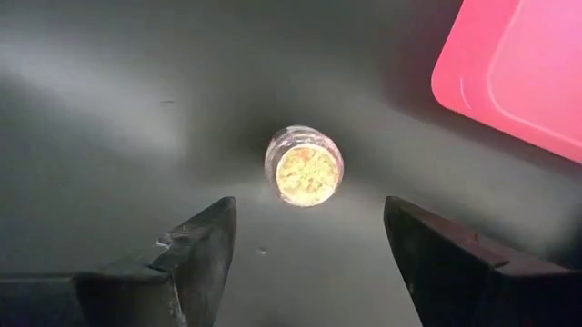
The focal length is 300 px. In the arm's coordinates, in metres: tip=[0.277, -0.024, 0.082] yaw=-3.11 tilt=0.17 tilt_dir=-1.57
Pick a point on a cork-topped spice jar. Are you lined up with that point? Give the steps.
Cork-topped spice jar: at (304, 162)
Going straight down, the gripper lands at: (311, 187)
Gap right in the image ~ -0.004 m
Gap up in the image ~ 0.012 m
Image right, in the arm's axes = (cos(yaw), sin(yaw)) = (cos(-3.11), sin(-3.11)) = (-1.000, -0.032)
Image up, in the arm's axes = (-sin(yaw), cos(yaw)) = (0.032, -1.000)
Move = gap right * image right + gap up * image up = -0.004 * (-1.000, -0.032) + 0.012 * (0.032, -1.000) = (0.004, -0.012) m
New position = tip + move = (0.277, -0.024) + (0.004, -0.012) = (0.281, -0.036) m
Length of the move = sqrt(0.004**2 + (-0.012)**2) = 0.013 m
Lined up (within 0.02 m)? 0.013 < 0.02, so yes
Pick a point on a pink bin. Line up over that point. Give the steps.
Pink bin: at (507, 72)
Going straight down, the gripper lands at: (311, 187)
Gap right in the image ~ 0.130 m
Gap up in the image ~ 0.060 m
Image right, in the arm's axes = (cos(yaw), sin(yaw)) = (cos(-3.11), sin(-3.11)) = (-1.000, -0.032)
Image up, in the arm's axes = (-sin(yaw), cos(yaw)) = (0.032, -1.000)
Move = gap right * image right + gap up * image up = 0.130 * (-1.000, -0.032) + 0.060 * (0.032, -1.000) = (-0.128, -0.064) m
New position = tip + move = (0.277, -0.024) + (-0.128, -0.064) = (0.149, -0.088) m
Length of the move = sqrt((-0.128)**2 + (-0.064)**2) = 0.143 m
Lined up before moving (within 0.02 m)? 0.143 >= 0.02, so no
